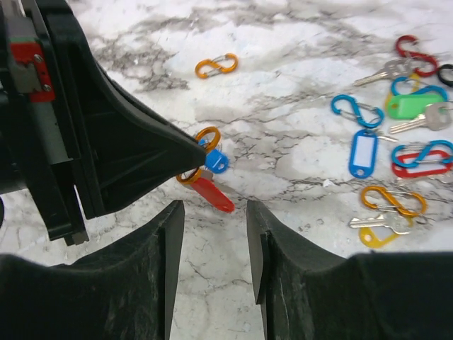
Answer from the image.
<question>If this photo were rotated 180 degrees, which would then sit nearer the bottom edge, the red tag at (428,169) or the orange clip at (219,69)?</question>
<answer>the orange clip</answer>
<question>Which way would a fan aimed from the red tag at (428,169) at the orange clip at (219,69) push the air, left or right as seen by the camera?</question>
<answer>left</answer>
<question>From the camera's view, the space between the blue clip at (356,116) and the orange clip at (219,69) lies on which side of the orange clip at (219,69), left or right?</question>
<answer>right</answer>
<question>Suppose the image is mirrored top-to-bottom; is the blue clip at (356,116) then positioned higher in it than the red tag at (428,169)?</question>
<answer>no</answer>
<question>Panning which way, right or left, would carry the red tag at (428,169) out of view before it ever reaches the centre?</question>
<answer>left</answer>
<question>Laying a cloth over one half of the frame, right or left, which half leaves the blue tag at (364,150) uncovered?</question>
<answer>left</answer>
